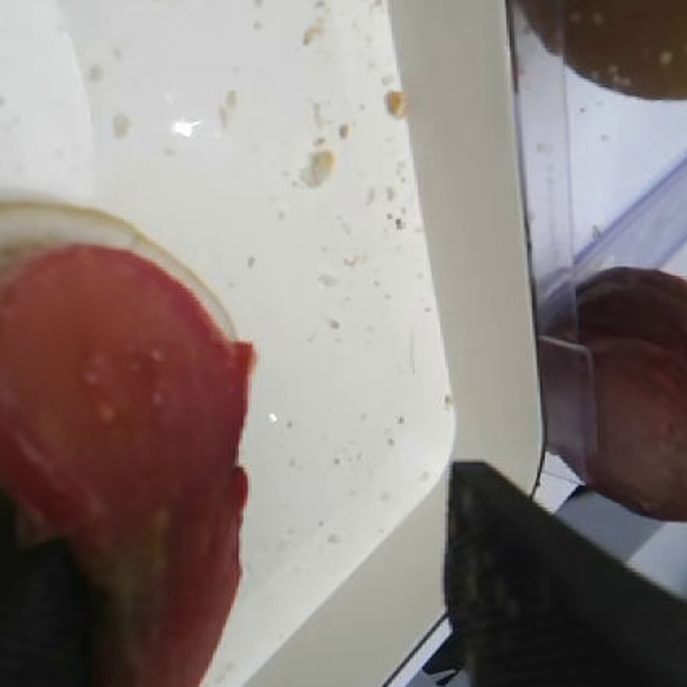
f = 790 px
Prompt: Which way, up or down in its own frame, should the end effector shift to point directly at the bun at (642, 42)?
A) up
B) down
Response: A

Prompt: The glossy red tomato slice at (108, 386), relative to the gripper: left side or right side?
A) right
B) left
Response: B

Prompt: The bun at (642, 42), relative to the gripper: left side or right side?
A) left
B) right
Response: B

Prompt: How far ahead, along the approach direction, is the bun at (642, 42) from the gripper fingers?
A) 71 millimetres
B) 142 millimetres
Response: A

